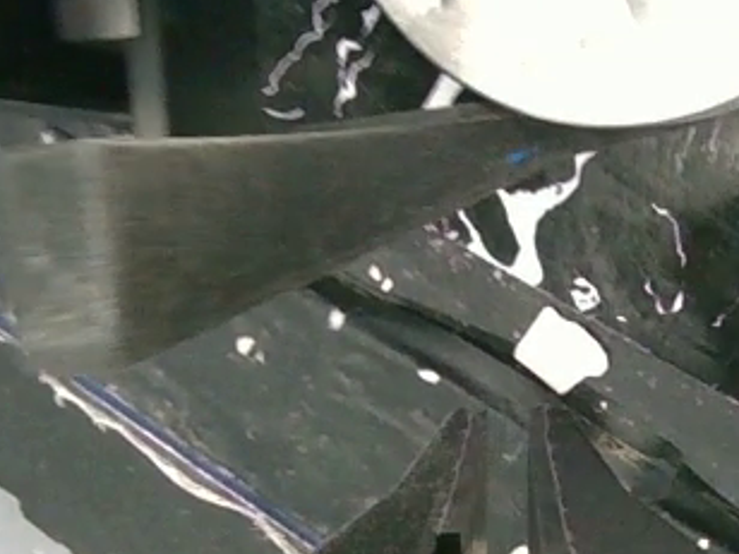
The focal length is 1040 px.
camera-to-spot at pixel (308, 188) distance: 12 cm.
lens-to-spot at pixel (281, 70) distance: 24 cm.
distance from camera to the spot at pixel (401, 176): 14 cm.
the spot at pixel (130, 178) z distance from camera: 10 cm.
depth reading for the spot at pixel (329, 336): 26 cm.
